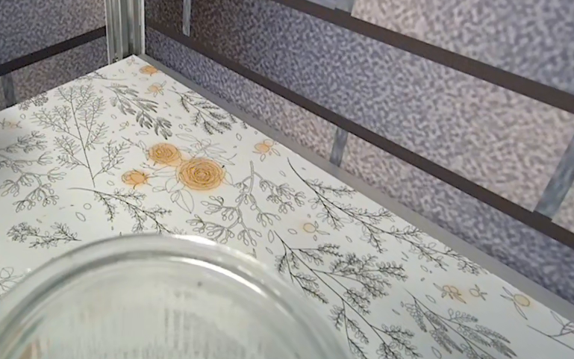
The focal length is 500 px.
Which one is closer up, the spot at pixel (444, 205) or the spot at pixel (391, 348)?
Answer:
Of the spot at pixel (444, 205) and the spot at pixel (391, 348), the camera is closer to the spot at pixel (391, 348).
the depth at the spot at pixel (562, 139), in inches?
Answer:
The spot at pixel (562, 139) sits 14.8 inches from the camera.
What's the straight distance from the spot at pixel (560, 312) over to the spot at pixel (391, 348), in inches?
Answer:
The vector from the spot at pixel (560, 312) to the spot at pixel (391, 348) has a length of 4.7 inches.
From the camera, how far is the spot at pixel (260, 236), in inches?
Answer:
The distance from the camera to the spot at pixel (260, 236) is 15.0 inches.
Please tell me the depth of the spot at pixel (490, 139) as seen from the camera. [inches]
Answer:
From where the picture was taken, the spot at pixel (490, 139) is about 15.8 inches away.
What's the distance between the spot at pixel (490, 139) and the spot at pixel (295, 187), in inches?
Answer:
The 3D distance between the spot at pixel (490, 139) and the spot at pixel (295, 187) comes to 5.4 inches.
How far does the spot at pixel (560, 312) lie from the point of view of this shot, in inches?
Answer:
In this image, the depth of the spot at pixel (560, 312) is roughly 15.1 inches.
